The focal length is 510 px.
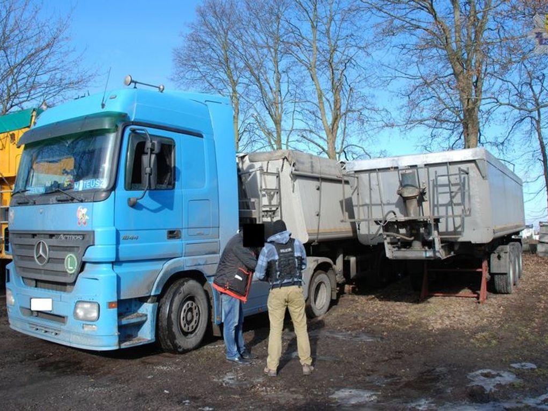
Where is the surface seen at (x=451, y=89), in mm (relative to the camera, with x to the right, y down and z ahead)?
(5751, -3761, 16271)

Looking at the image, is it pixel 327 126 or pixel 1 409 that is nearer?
pixel 1 409

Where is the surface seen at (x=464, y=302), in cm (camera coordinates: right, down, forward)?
(381, 194, 1005)

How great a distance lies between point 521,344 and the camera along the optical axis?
6856mm

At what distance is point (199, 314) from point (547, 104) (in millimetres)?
8705

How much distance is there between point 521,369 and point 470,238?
351cm

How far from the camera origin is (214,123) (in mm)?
7222

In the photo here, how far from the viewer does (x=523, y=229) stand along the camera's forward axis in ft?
50.3

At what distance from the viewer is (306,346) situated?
5.69m

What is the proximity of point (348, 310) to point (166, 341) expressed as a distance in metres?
4.43

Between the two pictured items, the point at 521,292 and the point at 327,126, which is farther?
the point at 327,126

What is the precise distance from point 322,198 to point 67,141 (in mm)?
4856

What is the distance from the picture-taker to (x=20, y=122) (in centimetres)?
1014

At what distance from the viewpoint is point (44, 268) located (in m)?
6.12

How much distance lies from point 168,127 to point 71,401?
3.35 metres

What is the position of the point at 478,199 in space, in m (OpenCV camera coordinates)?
(3.57, -0.10, 8.78)

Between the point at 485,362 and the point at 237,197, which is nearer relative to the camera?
the point at 485,362

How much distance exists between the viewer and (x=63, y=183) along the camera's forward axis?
20.1ft

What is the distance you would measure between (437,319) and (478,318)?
0.71 metres

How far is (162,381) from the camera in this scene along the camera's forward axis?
18.1 ft

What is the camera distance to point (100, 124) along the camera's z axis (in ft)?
19.3

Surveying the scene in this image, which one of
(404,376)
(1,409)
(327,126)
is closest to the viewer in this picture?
(1,409)

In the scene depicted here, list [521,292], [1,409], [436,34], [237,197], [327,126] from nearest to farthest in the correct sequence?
[1,409]
[237,197]
[521,292]
[436,34]
[327,126]
